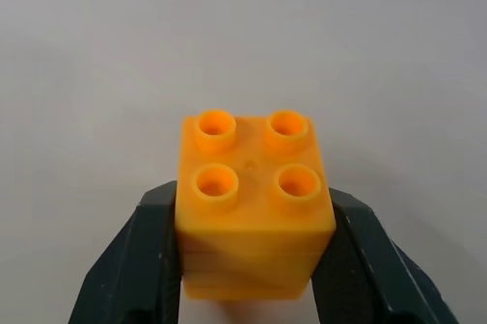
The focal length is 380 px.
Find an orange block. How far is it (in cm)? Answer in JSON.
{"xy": [255, 203], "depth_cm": 7.6}
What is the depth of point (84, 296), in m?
0.061
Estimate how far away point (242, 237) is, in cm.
7.4
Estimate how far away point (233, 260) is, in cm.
8.1
